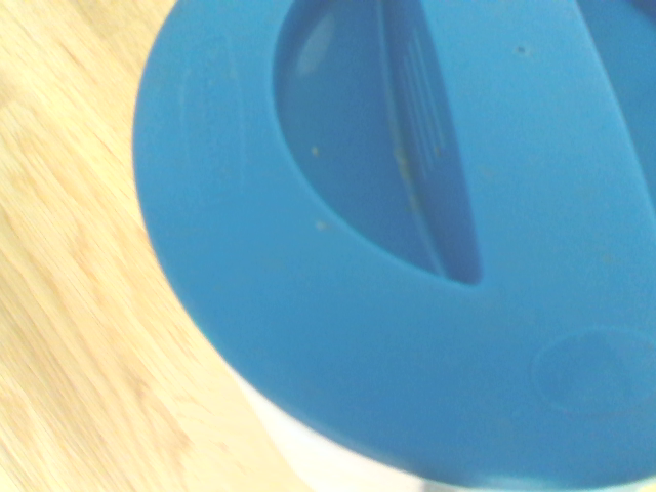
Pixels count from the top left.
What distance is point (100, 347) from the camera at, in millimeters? 333 millimeters from the camera.
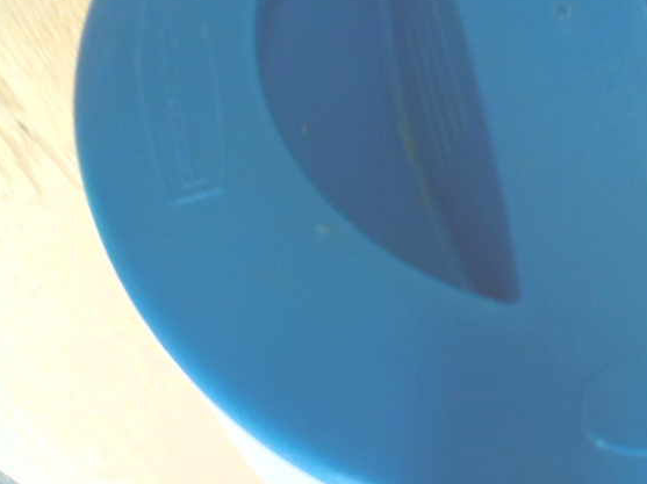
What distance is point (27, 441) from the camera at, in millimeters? 439 millimeters from the camera.
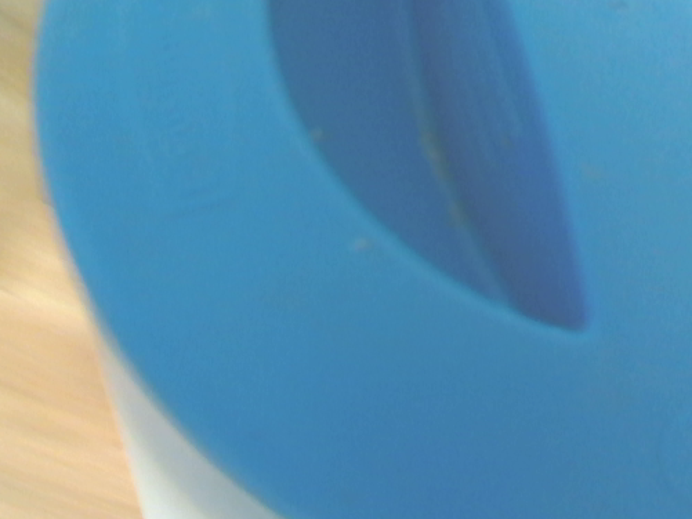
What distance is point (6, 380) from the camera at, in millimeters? 453 millimeters from the camera.
